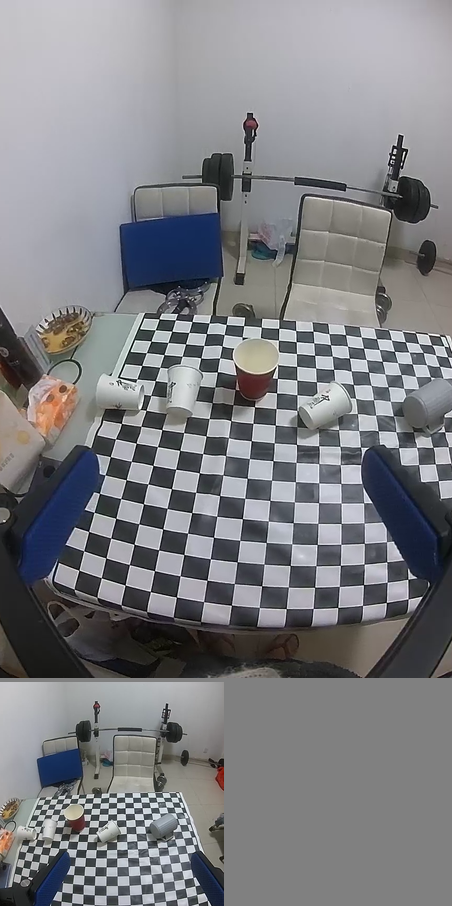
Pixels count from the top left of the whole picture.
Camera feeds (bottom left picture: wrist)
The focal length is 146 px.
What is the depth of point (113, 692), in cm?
158.7
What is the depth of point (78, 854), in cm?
56.4
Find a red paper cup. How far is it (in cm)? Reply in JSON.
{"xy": [76, 817], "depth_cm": 56.7}
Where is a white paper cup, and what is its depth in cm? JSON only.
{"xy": [49, 829], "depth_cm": 57.2}
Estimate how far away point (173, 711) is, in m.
1.859
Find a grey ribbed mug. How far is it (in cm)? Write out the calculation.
Position in the image: (163, 826)
Edge pixels: (152, 835), (177, 822)
Apparent size = √((177 − 152)² + (835 − 822)²) = 28 px
Actual size ≈ 12.3 cm
Depth = focal length × actual size ÷ apparent size = 146 × 12.3 ÷ 28 = 64.1 cm
